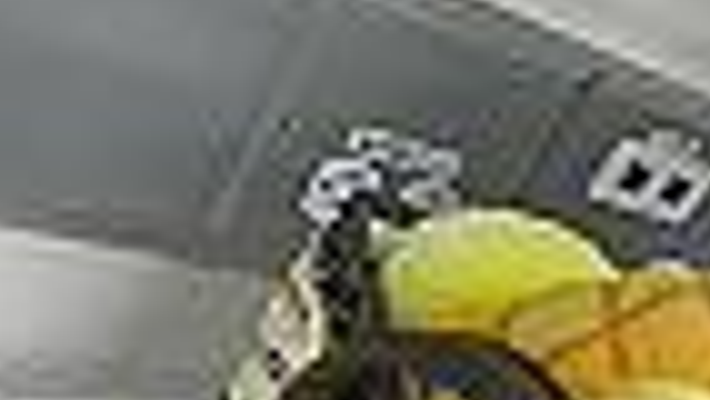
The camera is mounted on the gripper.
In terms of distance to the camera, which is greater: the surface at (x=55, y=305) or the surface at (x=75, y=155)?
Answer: the surface at (x=55, y=305)
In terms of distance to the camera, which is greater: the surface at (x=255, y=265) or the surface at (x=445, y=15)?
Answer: the surface at (x=255, y=265)
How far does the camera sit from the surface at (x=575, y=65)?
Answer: 39.2 cm
